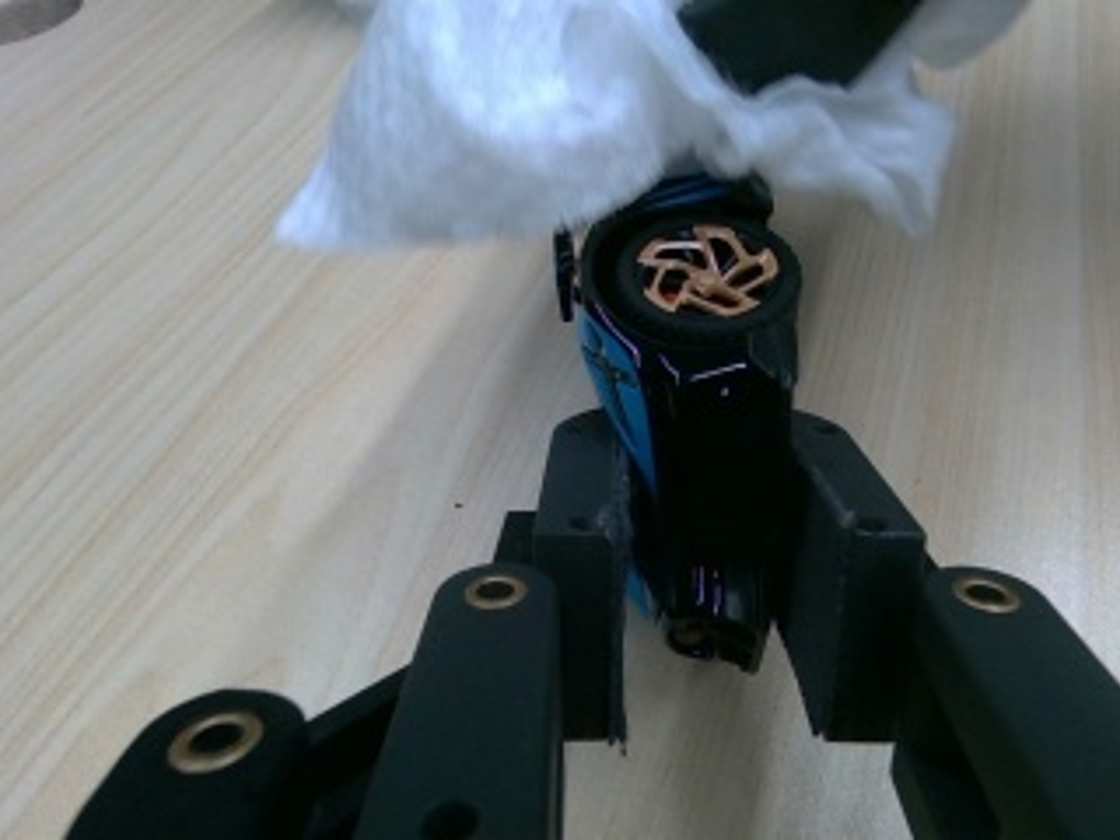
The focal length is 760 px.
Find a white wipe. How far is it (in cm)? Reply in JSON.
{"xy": [526, 106], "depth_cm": 8.2}
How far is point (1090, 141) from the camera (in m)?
0.201
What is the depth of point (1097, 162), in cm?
19.6
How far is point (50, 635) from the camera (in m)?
0.142
